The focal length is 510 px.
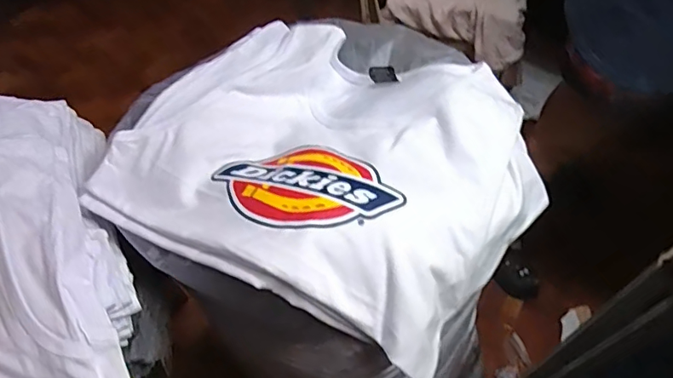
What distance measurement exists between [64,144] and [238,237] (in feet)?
1.061

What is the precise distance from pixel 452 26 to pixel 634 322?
2.392 feet

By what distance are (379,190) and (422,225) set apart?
58 mm

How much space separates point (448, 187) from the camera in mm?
564

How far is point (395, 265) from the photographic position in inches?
20.52

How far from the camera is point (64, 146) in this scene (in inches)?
26.57

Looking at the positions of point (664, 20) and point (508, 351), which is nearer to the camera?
point (664, 20)

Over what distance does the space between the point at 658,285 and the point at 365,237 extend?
0.395 m

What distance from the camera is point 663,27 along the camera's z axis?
0.820 metres

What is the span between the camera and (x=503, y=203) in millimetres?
585

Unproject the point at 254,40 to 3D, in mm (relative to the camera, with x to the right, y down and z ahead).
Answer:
(-123, -222, 754)

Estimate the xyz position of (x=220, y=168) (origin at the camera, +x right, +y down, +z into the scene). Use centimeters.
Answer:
(-14.4, -2.5, 62.6)

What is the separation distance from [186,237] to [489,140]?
1.195ft

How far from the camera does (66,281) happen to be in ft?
1.746

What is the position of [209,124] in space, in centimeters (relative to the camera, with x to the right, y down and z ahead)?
(-16.5, -8.4, 66.1)

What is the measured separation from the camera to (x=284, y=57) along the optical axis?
28.92 inches

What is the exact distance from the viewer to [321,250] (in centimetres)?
50.7

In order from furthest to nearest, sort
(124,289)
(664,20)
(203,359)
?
(203,359)
(664,20)
(124,289)

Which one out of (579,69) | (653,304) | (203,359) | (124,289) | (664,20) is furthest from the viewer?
(203,359)

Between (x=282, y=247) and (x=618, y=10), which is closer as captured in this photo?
(x=282, y=247)

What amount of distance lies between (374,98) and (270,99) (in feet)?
0.480

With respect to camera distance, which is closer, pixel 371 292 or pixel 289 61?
pixel 371 292

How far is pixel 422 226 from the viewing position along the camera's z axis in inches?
20.87
